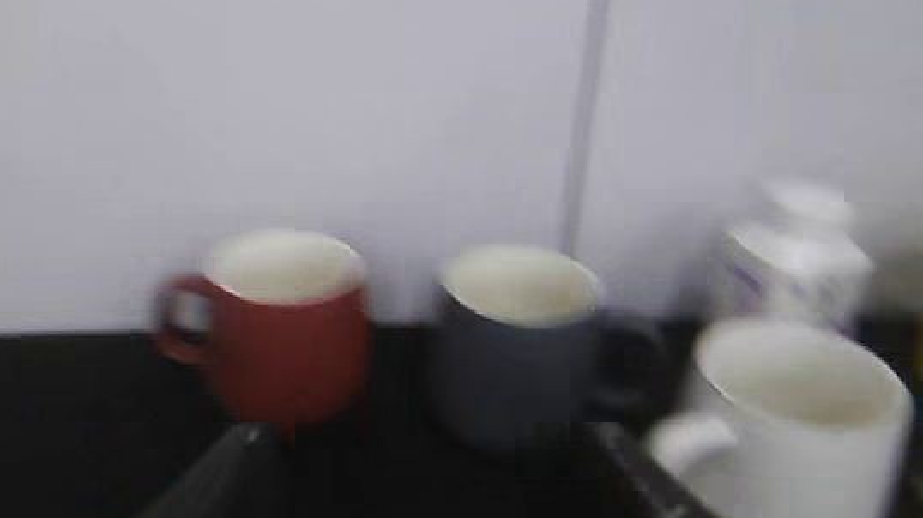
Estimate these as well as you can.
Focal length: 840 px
Along the image's vertical axis, the white cup is displaced from the grey mug in this direction: down.
The side of the image the white cup must move toward to reach the grey mug is the left.
